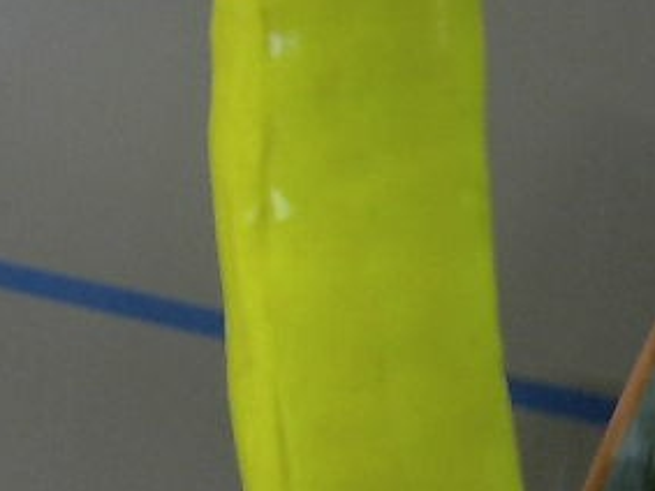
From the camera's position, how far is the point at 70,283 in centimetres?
40.3

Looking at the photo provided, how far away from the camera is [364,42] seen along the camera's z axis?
135 mm

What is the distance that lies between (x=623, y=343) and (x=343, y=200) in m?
0.236

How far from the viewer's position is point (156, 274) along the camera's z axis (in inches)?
15.50

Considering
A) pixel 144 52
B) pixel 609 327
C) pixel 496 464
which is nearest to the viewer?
pixel 496 464

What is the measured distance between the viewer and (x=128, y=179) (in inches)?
15.51

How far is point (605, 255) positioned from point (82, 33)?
0.670 feet

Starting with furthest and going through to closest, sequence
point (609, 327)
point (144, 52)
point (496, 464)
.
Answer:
point (144, 52)
point (609, 327)
point (496, 464)

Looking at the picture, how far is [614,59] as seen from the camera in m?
0.346

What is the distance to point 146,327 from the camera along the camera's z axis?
15.58 inches

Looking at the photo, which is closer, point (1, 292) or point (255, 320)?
point (255, 320)

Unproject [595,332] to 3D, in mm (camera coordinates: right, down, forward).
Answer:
(87, 28, 354)

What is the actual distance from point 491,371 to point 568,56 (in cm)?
23.3

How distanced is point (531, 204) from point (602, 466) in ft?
0.278

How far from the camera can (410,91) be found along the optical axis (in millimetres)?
138

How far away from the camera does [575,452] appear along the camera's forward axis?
35.8cm

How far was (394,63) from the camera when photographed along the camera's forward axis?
137 millimetres

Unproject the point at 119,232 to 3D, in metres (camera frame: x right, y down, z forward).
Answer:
(-0.076, -0.005, 0.396)

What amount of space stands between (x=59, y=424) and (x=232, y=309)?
11.11 inches

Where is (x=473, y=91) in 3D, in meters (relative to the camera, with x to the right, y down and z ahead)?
(0.020, -0.021, 0.144)

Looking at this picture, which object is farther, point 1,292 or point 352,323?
point 1,292

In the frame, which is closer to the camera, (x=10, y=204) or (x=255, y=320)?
(x=255, y=320)

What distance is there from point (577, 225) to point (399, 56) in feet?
0.751
